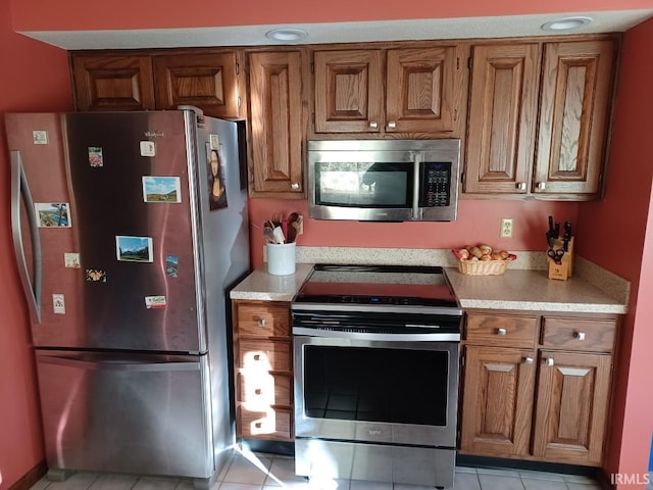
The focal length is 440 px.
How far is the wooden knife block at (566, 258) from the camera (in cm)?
231.8
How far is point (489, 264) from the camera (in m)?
2.39
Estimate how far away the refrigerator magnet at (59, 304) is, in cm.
198.1
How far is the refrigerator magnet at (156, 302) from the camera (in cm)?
193.4
